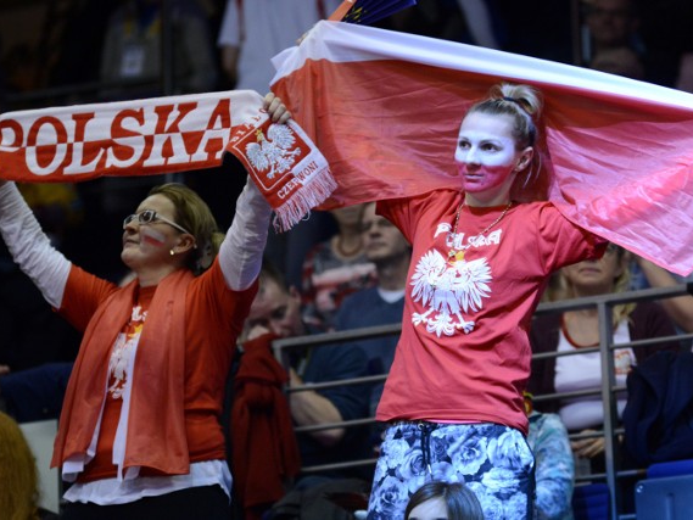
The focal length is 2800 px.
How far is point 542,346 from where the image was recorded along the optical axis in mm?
10625

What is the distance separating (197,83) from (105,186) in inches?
41.7

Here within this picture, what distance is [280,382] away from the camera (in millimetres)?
10554

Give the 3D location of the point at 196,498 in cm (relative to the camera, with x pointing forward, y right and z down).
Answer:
(852, -45, 73)

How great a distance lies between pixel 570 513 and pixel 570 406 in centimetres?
137

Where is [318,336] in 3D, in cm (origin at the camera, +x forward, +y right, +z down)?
(1095, -11, 30)

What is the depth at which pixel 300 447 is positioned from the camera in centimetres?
1118

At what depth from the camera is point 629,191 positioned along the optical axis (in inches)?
336

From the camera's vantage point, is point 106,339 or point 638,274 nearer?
point 106,339

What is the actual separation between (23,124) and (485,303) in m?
2.34

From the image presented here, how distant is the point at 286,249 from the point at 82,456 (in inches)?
210

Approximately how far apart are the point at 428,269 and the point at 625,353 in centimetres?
266

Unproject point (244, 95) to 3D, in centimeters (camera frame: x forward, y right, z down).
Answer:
(921, -34, -54)

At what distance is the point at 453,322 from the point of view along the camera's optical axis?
7998 millimetres

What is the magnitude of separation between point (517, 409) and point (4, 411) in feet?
11.9

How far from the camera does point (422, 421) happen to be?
309 inches

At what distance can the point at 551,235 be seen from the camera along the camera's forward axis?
8173 millimetres

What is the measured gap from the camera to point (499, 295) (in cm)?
799

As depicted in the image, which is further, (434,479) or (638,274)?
(638,274)

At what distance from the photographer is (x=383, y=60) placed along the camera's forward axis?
9198 millimetres

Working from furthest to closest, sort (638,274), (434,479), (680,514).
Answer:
1. (638,274)
2. (680,514)
3. (434,479)

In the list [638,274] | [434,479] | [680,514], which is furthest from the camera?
[638,274]
